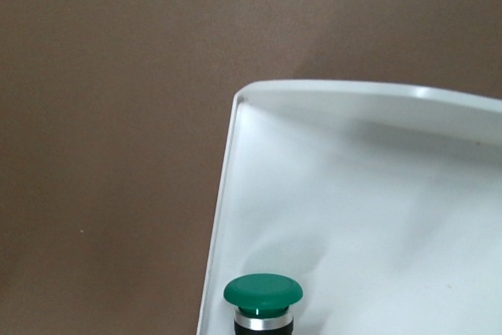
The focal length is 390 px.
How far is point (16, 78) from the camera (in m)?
0.27
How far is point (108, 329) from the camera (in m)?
0.29
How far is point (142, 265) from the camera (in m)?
0.29
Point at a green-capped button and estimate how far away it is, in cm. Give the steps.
Location: (262, 295)
Edges: (224, 295), (302, 295)
Span in pixels = 302 - 224 = 78 px
Physical span ≈ 3.6 cm
Distance from the camera = focal length * physical span / span in pixels = 390 * 3.6 / 78 = 18.0 cm
